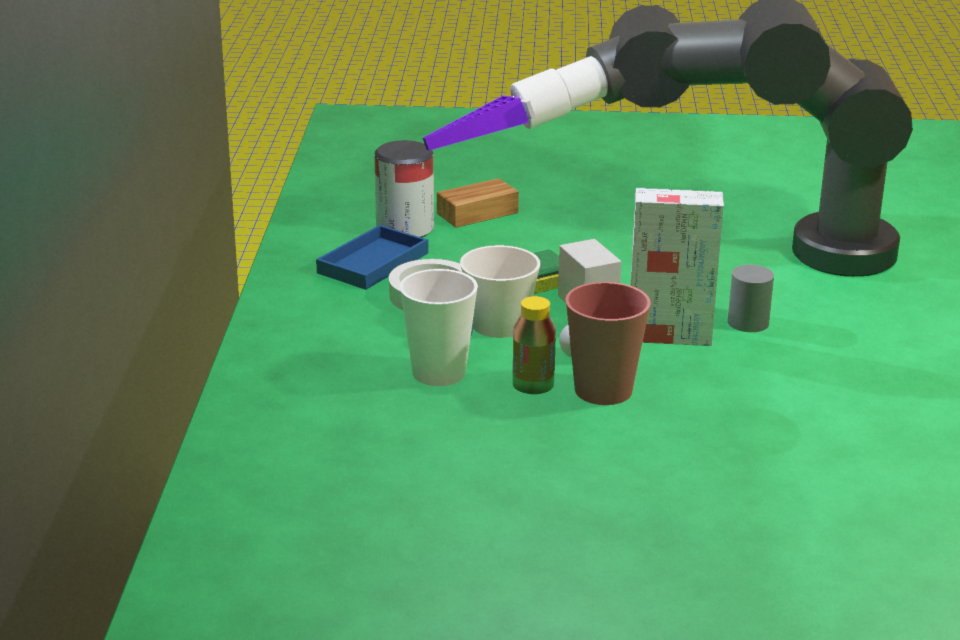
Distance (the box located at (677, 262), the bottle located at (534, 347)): 0.2 meters
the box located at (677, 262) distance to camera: 1.8 meters
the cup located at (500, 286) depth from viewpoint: 1.8 meters
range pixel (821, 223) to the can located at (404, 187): 0.5 meters
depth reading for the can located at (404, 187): 2.0 meters
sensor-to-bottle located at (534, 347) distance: 1.7 meters
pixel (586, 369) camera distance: 1.7 meters
